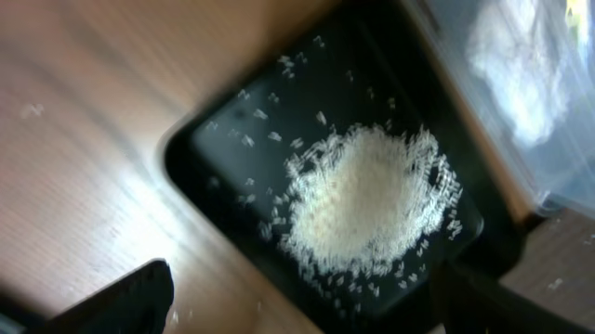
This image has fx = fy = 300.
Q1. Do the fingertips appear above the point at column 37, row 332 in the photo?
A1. Yes.

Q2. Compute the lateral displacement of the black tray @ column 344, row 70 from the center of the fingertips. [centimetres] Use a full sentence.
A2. The left-right offset of the black tray with respect to the end effector is 3.6cm right.

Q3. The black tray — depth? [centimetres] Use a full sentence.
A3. Measured from the camera, the black tray is 23.8cm away.

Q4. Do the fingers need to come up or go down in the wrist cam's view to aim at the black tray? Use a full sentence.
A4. In the wrist camera image, pointing straight at the black tray requires the gripper to move up.

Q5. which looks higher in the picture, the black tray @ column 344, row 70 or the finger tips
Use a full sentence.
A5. In the picture, the black tray @ column 344, row 70 appears higher than the finger tips.

